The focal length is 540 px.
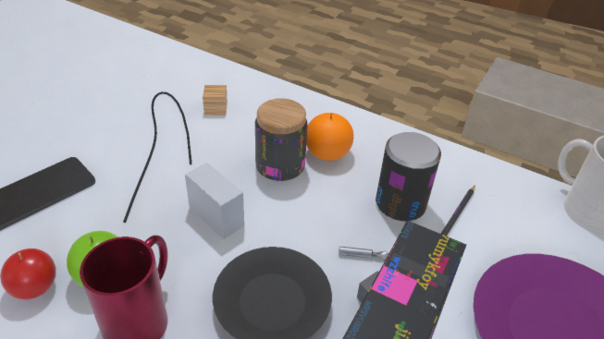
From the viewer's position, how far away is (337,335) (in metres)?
0.634

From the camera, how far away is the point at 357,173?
84.1 cm

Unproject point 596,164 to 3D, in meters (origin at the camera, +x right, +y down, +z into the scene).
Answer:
(0.392, -0.006, 0.725)

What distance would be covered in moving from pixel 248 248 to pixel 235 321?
0.390 ft

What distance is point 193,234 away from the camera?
28.99 inches

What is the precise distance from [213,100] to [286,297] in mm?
394

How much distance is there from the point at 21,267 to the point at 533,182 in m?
0.722

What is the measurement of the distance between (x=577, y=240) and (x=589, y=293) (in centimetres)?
9.7

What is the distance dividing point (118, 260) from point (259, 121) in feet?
0.898

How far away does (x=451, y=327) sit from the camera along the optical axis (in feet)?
2.130

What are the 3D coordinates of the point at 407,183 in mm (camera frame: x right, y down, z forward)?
(139, 18, 716)

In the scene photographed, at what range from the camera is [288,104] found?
78.5 cm

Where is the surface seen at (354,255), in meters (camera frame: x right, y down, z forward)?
(0.069, 0.113, 0.715)

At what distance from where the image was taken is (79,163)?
818mm

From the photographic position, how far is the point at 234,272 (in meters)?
0.676

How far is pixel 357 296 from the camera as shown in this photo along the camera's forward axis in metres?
0.671

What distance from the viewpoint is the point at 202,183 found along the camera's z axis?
2.344 feet
